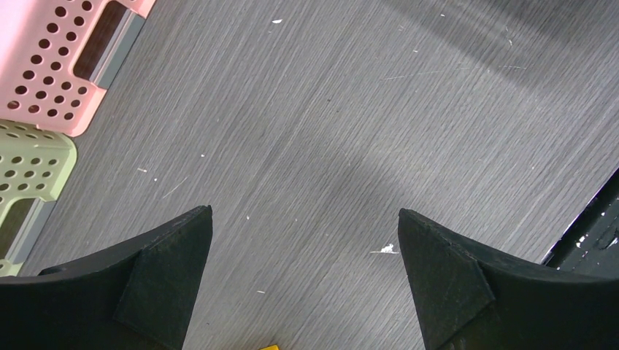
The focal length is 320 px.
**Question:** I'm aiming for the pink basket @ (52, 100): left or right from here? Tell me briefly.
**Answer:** Relative to the gripper, the pink basket @ (52, 100) is on the left.

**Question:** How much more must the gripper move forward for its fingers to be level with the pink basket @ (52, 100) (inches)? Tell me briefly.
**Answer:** The gripper's remaining advance to be level with the pink basket @ (52, 100) is 6.1 inches.

